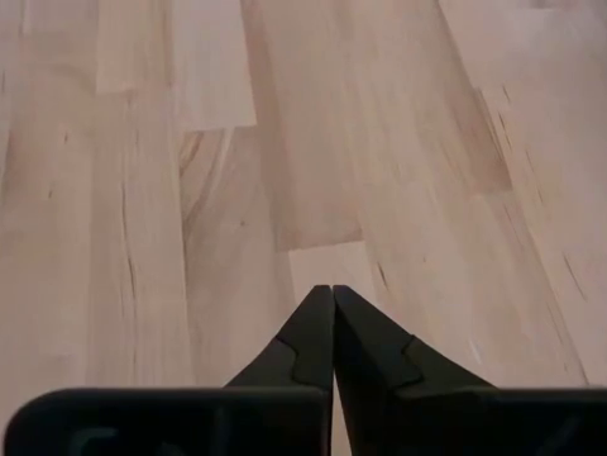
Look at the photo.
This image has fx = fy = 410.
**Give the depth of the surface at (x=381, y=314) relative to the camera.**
Looks like 8.7 centimeters.

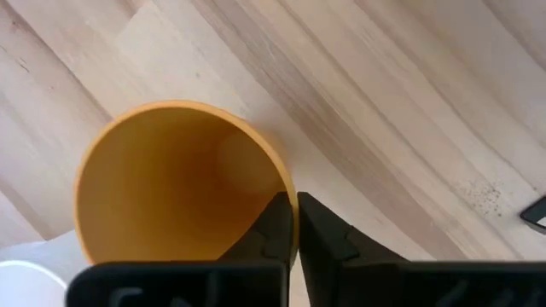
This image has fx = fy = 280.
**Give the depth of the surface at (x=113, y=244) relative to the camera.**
Looks like 11.8 centimeters.

